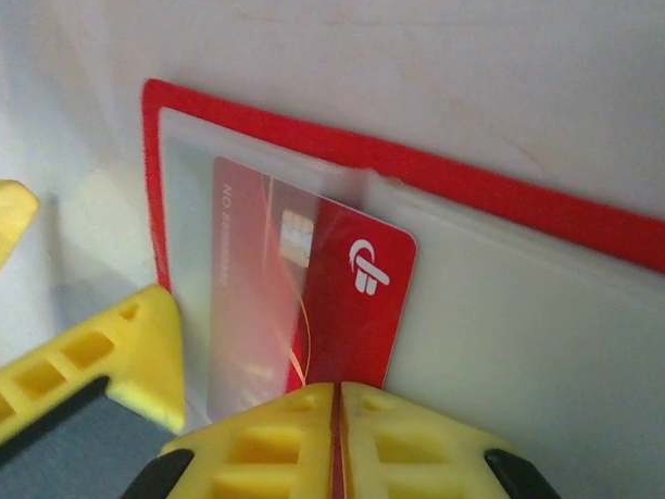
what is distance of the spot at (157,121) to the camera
4.8 inches.
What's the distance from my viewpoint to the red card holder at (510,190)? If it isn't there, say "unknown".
2.7 inches.
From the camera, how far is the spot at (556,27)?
2.4 inches.
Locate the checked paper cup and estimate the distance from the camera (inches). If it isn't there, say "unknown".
unknown
